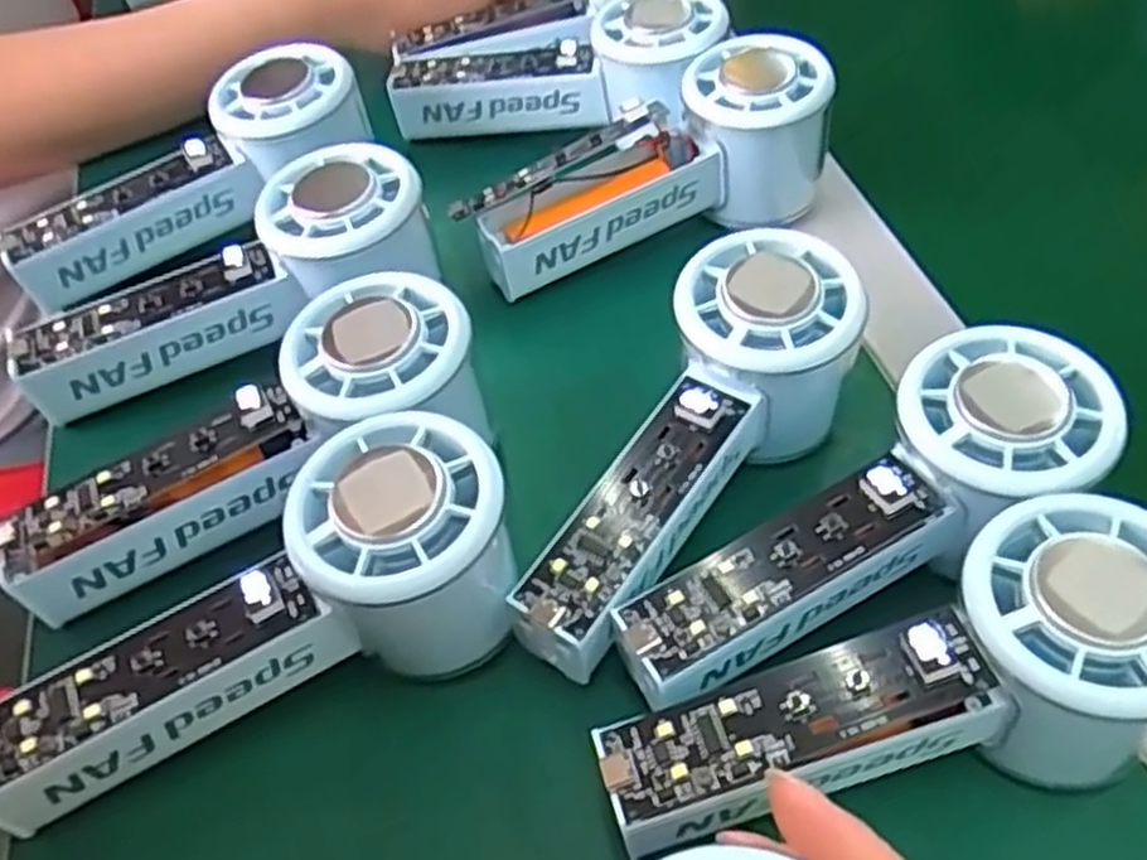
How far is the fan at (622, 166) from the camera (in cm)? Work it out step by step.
Edges: (491, 282), (834, 70)
Real size ≈ 16.0 cm
Apparent size = √((834 - 491)² + (282 - 70)²) = 403 px
Focal length ≈ 960 px
Depth = focal length · real size / apparent size = 960 · 16.0 / 403 = 38.1 cm
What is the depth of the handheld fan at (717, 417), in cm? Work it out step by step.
Edges: (816, 236), (578, 684)
Real size ≈ 15.7 cm
Apparent size = √((816 - 578)² + (684 - 236)²) = 507 px
Depth = focal length · real size / apparent size = 960 · 15.7 / 507 = 29.7 cm
